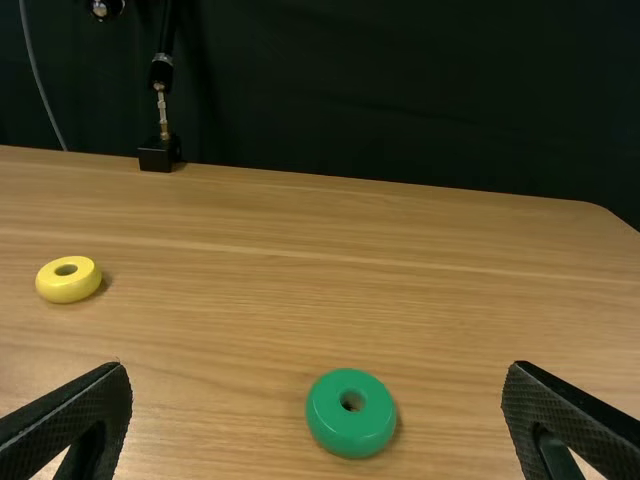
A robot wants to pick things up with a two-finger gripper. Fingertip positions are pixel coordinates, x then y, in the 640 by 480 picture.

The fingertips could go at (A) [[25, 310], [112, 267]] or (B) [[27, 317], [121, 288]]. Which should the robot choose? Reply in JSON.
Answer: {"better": "A", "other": "slips"}

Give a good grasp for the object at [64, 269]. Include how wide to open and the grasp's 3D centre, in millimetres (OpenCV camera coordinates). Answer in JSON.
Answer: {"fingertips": [[24, 298], [114, 274]], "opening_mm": 70, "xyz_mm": [-210, 38, 335]}

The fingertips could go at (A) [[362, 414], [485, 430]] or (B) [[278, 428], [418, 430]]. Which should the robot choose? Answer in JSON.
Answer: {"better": "B", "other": "finger_hits_object"}

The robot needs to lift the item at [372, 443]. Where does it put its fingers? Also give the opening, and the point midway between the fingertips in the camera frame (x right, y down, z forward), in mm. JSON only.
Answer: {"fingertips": [[291, 400], [410, 436]], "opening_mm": 79, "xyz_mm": [23, 115, 251]}

